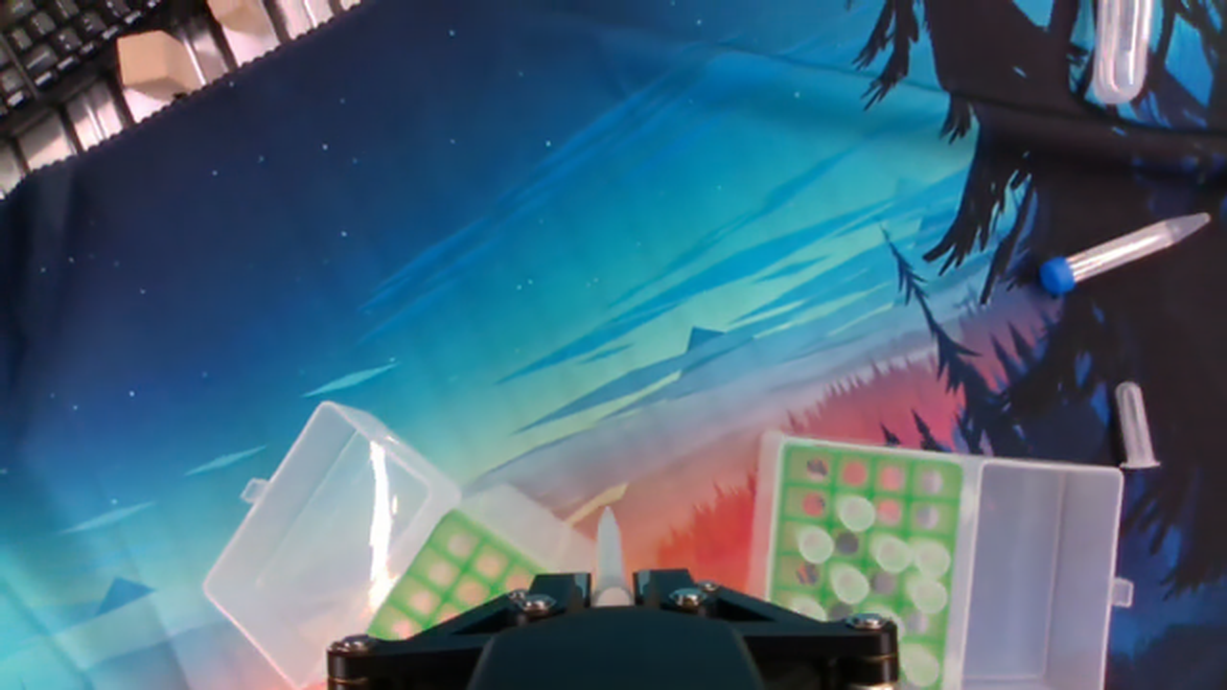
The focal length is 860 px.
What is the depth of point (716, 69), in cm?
55.9
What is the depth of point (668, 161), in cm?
56.2
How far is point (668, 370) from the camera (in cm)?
56.1
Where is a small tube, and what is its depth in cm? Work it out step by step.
Position in the image: (1132, 411)
Opposite edges: (1131, 381), (1140, 467)
Apparent span = sqrt((1140 - 1131)^2 + (467 - 381)^2) = 86 px
True span ≈ 5.3 cm
Distance from the camera = focal length * true span / apparent span = 860 * 5.3 / 86 = 53.0 cm
